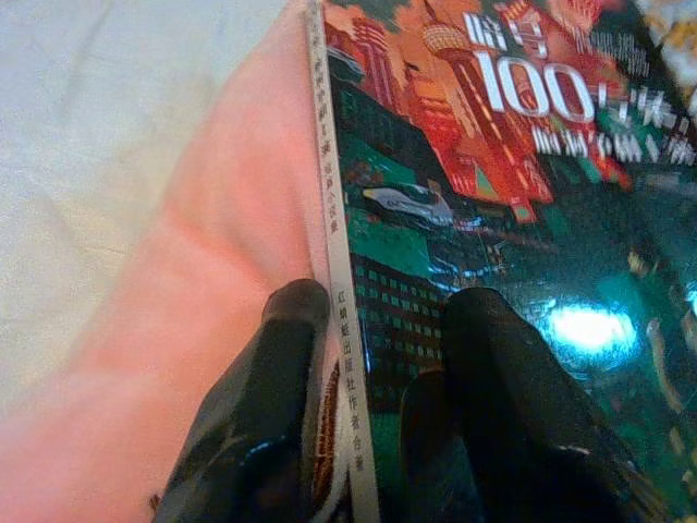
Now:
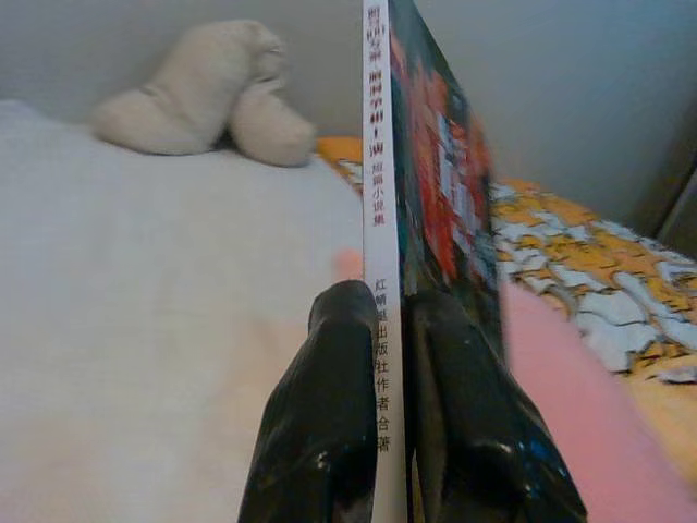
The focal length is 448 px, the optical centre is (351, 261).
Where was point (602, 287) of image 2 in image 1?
out of view
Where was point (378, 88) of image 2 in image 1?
moved
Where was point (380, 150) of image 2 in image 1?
moved
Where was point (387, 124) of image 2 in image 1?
moved
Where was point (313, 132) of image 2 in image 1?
out of view
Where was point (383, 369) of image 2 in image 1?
moved
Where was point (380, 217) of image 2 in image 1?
moved
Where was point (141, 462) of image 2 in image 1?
out of view
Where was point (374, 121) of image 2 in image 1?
moved
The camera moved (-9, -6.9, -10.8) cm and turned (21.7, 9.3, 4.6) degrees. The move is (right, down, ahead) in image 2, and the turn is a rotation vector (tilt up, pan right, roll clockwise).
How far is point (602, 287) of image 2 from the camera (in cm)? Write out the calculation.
Same point in image 1: out of view, so can't triangulate
Depth by eye ~ 73.9 cm
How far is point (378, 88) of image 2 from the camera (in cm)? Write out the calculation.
Same point in image 1: it moved, so can't triangulate
Depth by eye ~ 12.0 cm
